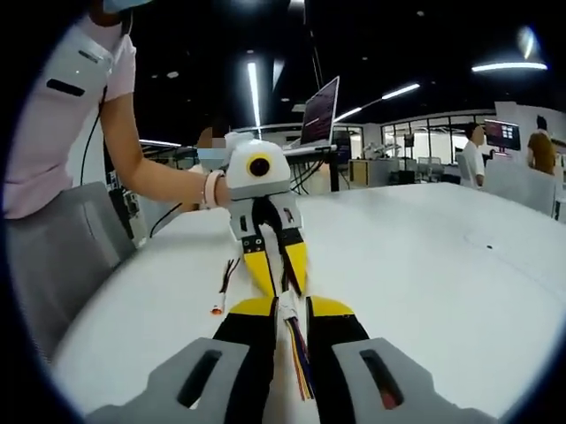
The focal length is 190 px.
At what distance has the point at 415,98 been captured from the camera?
3.789 m

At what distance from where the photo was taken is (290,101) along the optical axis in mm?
4602

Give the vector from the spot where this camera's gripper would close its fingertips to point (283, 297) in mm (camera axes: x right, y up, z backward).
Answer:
(-16, -18, -30)

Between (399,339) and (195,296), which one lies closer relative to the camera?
(399,339)

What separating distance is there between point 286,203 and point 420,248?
19.7cm

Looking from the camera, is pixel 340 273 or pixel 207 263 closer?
pixel 340 273

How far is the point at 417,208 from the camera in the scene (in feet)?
1.226

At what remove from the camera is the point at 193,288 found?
187 millimetres

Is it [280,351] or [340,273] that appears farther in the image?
[340,273]

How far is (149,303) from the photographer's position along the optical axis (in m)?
0.153

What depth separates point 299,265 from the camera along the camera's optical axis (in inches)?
6.74

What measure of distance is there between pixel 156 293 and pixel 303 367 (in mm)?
187

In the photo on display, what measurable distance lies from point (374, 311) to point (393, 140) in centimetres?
697.2

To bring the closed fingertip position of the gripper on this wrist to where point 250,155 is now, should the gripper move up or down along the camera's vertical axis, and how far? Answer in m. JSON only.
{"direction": "up", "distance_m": 0.124}

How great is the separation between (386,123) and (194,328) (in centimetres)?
734.2

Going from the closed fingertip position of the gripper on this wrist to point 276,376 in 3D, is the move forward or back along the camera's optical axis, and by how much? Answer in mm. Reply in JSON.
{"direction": "back", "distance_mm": 39}

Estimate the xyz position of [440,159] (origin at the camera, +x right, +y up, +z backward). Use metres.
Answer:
(4.262, 1.597, -3.766)

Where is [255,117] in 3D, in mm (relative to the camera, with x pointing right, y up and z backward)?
(-1044, 3133, -5241)

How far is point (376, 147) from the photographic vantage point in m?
4.918

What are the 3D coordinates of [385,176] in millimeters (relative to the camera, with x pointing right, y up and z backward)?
(2762, 1150, -4760)

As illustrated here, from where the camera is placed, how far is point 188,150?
5284 mm

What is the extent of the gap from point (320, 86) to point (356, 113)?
5840mm

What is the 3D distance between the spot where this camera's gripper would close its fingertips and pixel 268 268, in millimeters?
50

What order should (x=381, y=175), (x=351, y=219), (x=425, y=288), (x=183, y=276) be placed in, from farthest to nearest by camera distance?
(x=381, y=175), (x=351, y=219), (x=183, y=276), (x=425, y=288)

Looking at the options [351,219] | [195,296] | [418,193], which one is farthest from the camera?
[418,193]

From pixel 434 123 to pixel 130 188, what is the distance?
6.766 m

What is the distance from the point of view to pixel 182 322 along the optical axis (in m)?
0.133
